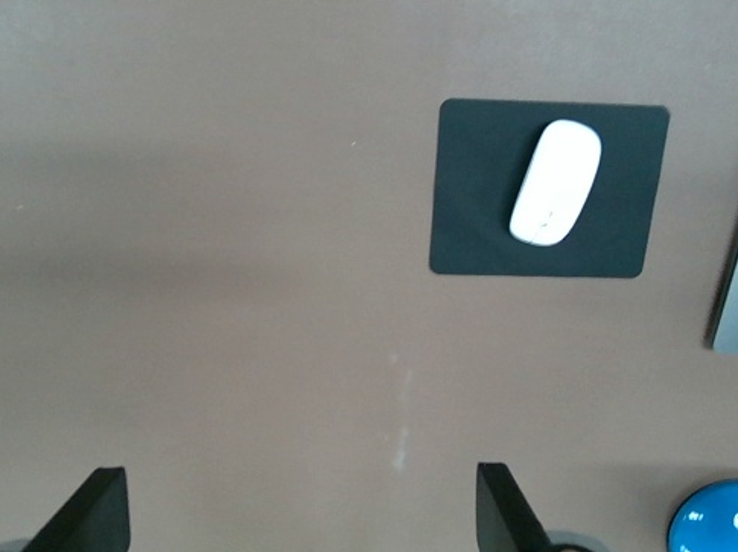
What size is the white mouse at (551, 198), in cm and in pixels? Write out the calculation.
Real size ≈ 11.2 cm
Endpoints: (535, 243), (579, 123)
Apparent size = √((579 − 535)² + (243 − 123)²) = 128 px
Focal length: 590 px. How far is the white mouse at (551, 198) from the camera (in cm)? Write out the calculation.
Depth = focal length × real size ÷ apparent size = 590 × 11.2 ÷ 128 = 51.6 cm
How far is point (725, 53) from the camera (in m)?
0.511
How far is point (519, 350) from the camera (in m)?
0.588
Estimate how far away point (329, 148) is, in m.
0.526
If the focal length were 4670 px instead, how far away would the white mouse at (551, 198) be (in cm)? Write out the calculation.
Depth = focal length × real size ÷ apparent size = 4670 × 11.2 ÷ 128 = 408.6 cm
